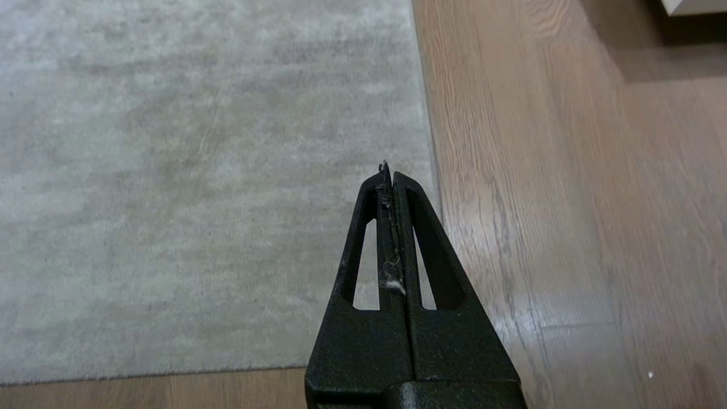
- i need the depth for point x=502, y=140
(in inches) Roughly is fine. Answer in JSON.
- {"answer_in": 32}
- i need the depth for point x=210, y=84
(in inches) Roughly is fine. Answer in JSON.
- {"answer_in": 34}
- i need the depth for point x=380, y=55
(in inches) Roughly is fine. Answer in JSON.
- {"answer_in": 35}
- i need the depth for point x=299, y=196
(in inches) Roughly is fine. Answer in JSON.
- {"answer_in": 30}
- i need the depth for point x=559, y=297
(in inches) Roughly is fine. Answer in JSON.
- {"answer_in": 27}
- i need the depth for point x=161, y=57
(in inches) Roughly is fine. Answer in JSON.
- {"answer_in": 35}
